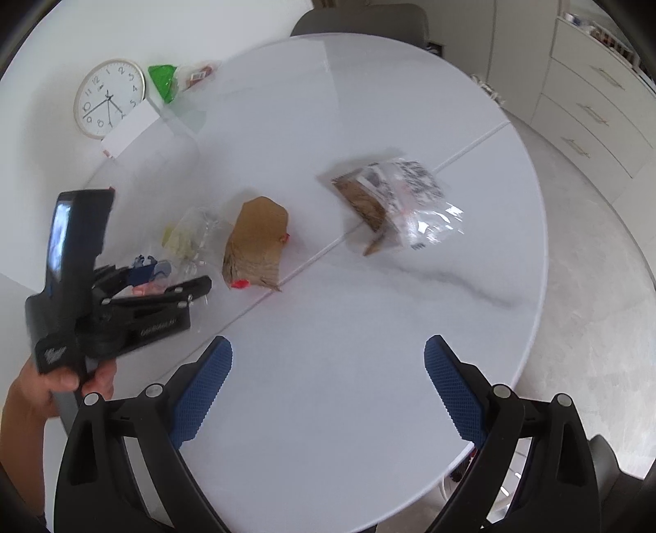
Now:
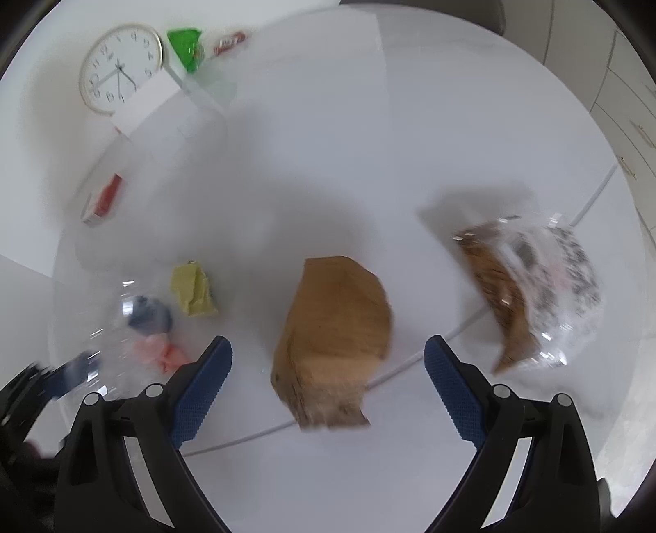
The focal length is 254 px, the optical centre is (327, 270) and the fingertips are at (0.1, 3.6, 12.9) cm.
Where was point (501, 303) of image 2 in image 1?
[369, 215]
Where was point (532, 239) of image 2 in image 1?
[379, 169]
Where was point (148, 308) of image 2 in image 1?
[143, 264]
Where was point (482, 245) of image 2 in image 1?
[347, 181]
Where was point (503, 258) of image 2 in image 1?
[361, 185]
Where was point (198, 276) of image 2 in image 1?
[181, 235]
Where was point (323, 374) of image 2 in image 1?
[249, 252]
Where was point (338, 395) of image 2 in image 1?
[259, 268]
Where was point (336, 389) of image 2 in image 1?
[257, 263]
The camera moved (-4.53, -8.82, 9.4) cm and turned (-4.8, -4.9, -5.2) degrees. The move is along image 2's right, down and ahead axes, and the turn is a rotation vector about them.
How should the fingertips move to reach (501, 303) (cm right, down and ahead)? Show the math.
Same point in image 1: (369, 215)
Lens distortion: too large to triangulate
Depth by eye ≈ 13.2 cm
Right of the camera ≈ 11.0 cm
Down from the camera ≈ 2.1 cm
Offset = (right, down, depth) - fingertips = (11.0, 2.1, 13.2) - (0.1, 3.6, 12.9) = (10.9, -1.5, 0.3) cm
Would the fingertips close on that exact spot? no
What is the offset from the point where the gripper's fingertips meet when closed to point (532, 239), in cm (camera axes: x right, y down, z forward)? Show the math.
Same point in image 1: (379, 169)
Lens distortion: too large to triangulate
Depth by eye ≈ 11.3 cm
Right of the camera ≈ 12.2 cm
Down from the camera ≈ -1.8 cm
Offset = (right, down, depth) - fingertips = (12.2, -1.8, 11.3) - (0.1, 3.6, 12.9) = (12.1, -5.4, -1.6) cm
Would the fingertips close on that exact spot? no
